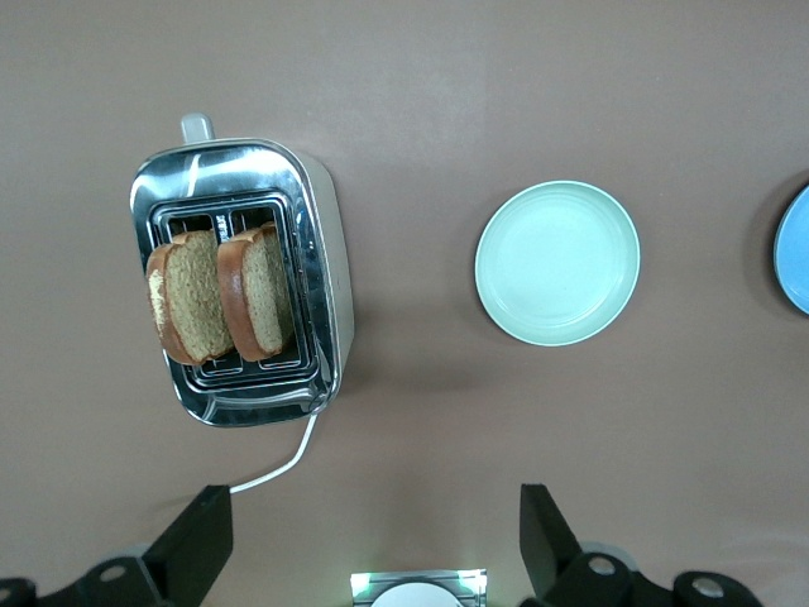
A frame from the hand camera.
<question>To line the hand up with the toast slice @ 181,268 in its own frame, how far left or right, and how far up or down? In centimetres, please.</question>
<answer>left by 17.0 and up by 7.4</answer>
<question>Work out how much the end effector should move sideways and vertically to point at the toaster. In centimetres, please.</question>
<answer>left by 13.8 and up by 14.0</answer>
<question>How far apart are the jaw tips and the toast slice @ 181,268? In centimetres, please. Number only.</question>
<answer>29.5</answer>
